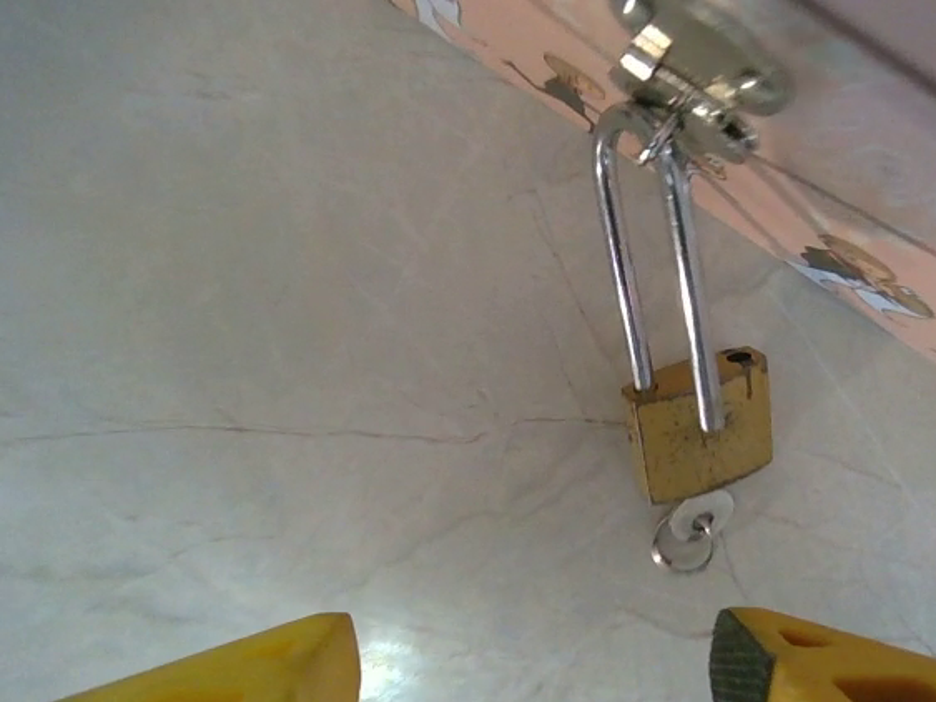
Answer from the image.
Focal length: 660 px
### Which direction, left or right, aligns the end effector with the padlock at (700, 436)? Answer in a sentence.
With respect to the fingers, the padlock at (700, 436) is located on the right.

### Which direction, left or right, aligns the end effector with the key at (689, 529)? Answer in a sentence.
With respect to the fingers, the key at (689, 529) is located on the right.

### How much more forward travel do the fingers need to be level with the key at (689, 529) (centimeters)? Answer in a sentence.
Depth-wise, along the approach, the key at (689, 529) lies in front of the fingers by 5.6 centimeters.

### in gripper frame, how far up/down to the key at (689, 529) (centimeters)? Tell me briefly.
Shift 2.2 centimeters down.

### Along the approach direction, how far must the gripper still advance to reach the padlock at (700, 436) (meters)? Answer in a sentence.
The forward offset of the padlock at (700, 436) from the gripper's fingertips along the gripper's pointing direction is 0.049 meters.

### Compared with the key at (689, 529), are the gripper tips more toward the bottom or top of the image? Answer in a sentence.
The gripper tips are closer to the bottom edge than the key at (689, 529).

